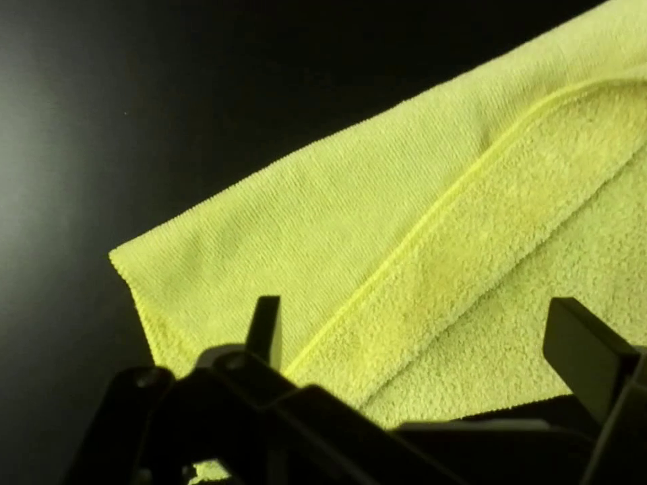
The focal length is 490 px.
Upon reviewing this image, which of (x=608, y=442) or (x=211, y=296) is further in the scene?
(x=211, y=296)

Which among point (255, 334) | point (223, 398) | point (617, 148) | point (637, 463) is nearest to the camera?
point (637, 463)

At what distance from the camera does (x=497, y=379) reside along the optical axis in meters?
0.263

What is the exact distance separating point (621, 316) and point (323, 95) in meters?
0.194

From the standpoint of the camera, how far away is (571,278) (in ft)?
0.846

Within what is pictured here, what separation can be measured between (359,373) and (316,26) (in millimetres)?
174

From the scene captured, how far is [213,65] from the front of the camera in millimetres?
245

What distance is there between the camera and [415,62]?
0.244 metres

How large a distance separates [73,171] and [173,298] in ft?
0.269

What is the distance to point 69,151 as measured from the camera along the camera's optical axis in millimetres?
249

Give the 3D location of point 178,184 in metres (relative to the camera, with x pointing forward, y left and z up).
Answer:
(0.250, 0.073, 0.029)

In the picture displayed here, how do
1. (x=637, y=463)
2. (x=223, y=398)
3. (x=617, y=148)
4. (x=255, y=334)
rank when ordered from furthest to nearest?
(x=617, y=148)
(x=255, y=334)
(x=223, y=398)
(x=637, y=463)

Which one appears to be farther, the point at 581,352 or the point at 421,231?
the point at 421,231

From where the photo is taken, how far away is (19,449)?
265mm

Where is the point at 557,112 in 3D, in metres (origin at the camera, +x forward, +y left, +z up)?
(0.237, -0.111, 0.062)

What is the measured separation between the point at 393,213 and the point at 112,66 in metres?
0.157

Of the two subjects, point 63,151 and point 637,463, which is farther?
point 63,151

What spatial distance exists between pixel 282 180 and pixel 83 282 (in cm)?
11.7

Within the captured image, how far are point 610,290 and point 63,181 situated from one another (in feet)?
0.944

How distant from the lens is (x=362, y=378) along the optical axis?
250mm

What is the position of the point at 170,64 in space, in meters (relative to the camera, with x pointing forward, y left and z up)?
(0.244, 0.075, 0.088)

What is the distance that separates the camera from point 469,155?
24.3cm

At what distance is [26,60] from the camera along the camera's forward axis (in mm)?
244
